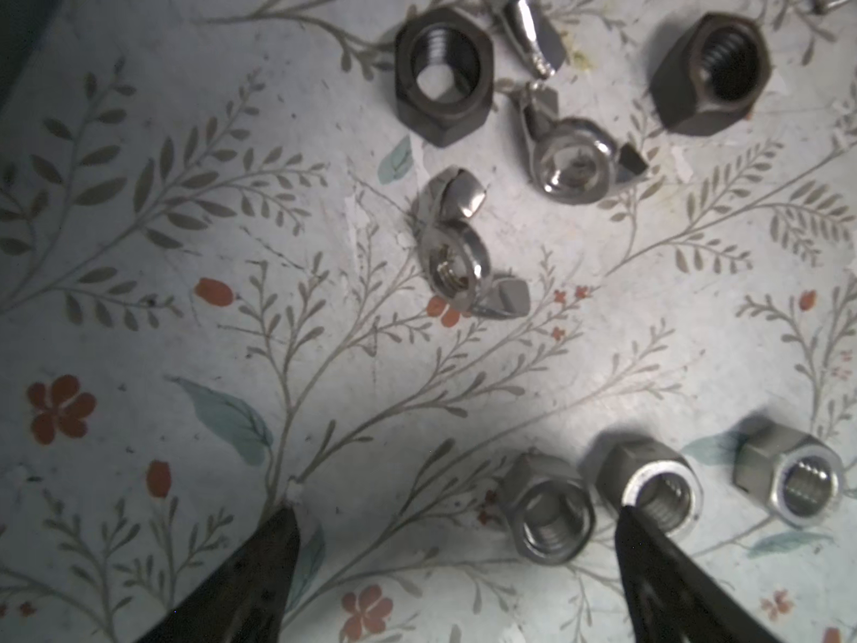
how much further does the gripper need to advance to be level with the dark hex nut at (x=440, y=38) 4.2 centimetres forward.
